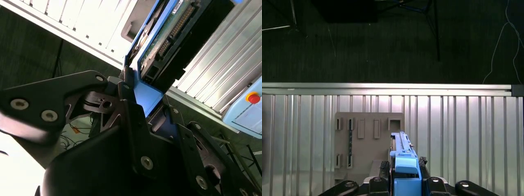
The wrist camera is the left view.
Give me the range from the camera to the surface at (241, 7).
The camera is 41.0 centimetres from the surface at (241, 7).
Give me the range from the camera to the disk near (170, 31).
The camera is 11.7 centimetres from the disk near (170, 31).
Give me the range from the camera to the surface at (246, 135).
The camera is 173.9 centimetres from the surface at (246, 135).
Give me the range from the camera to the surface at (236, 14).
The camera is 41.9 centimetres from the surface at (236, 14).
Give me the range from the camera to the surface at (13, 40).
The camera is 127.6 centimetres from the surface at (13, 40).
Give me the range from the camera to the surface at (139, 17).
The camera is 42.1 centimetres from the surface at (139, 17).
